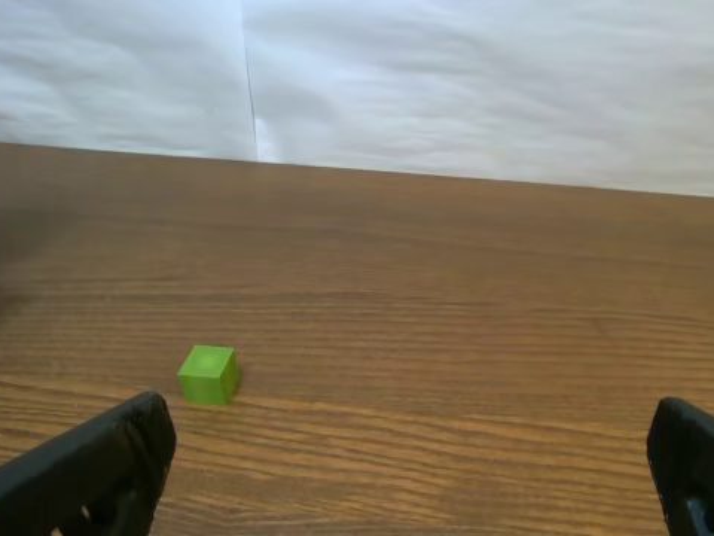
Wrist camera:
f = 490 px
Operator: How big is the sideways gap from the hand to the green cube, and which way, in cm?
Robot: 12.7 cm to the left
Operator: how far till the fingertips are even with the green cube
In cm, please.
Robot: approx. 16.4 cm
